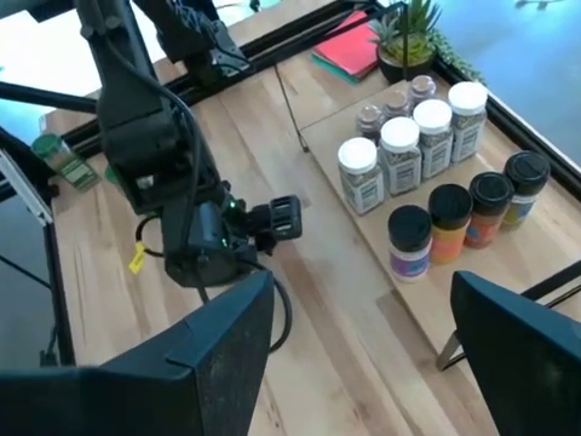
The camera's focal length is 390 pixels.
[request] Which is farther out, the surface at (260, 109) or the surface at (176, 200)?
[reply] surface at (260, 109)
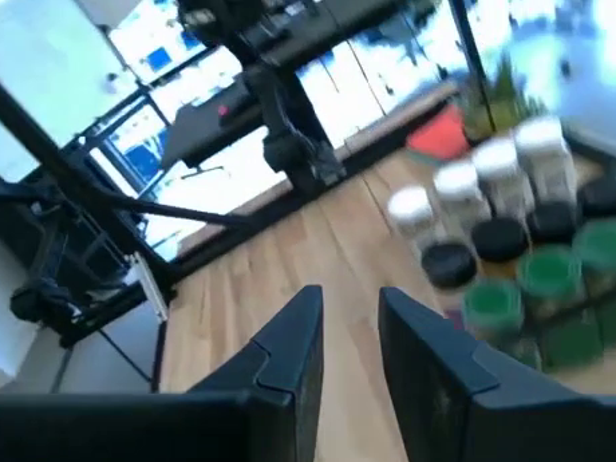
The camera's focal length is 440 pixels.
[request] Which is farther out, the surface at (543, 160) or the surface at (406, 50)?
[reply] surface at (406, 50)
